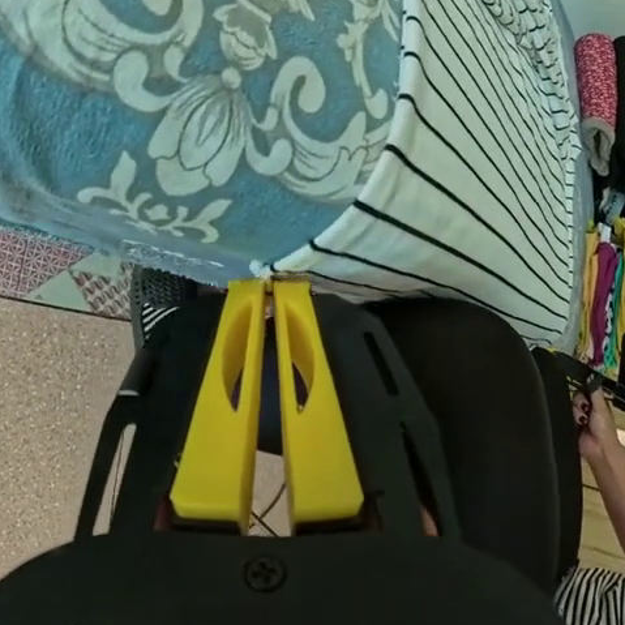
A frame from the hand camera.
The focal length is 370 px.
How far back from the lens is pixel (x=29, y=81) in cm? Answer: 7.2
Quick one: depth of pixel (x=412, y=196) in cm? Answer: 17.8
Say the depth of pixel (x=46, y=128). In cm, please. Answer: 8.6
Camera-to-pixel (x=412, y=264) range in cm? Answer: 22.0
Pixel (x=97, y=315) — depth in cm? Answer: 64.6
